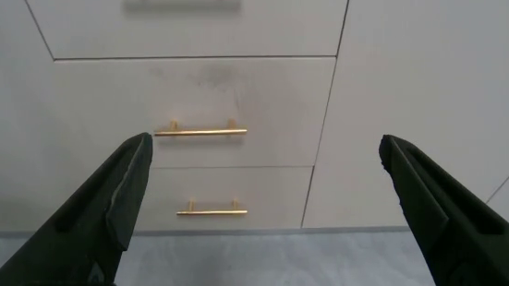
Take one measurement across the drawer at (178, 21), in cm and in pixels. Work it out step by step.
Actual size: about 37.7 cm
Endpoints: (37, 21), (342, 21)
Size in the image = 342 - 37 = 305 px
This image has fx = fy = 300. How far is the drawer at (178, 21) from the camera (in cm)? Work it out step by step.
Depth = focal length * actual size / size in the image = 300 * 37.7 / 305 = 37.1 cm
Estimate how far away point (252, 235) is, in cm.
79.0
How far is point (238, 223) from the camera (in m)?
0.675
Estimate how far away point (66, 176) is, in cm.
58.0
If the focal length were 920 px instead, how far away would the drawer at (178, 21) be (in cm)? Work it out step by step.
Depth = focal length * actual size / size in the image = 920 * 37.7 / 305 = 113.7 cm
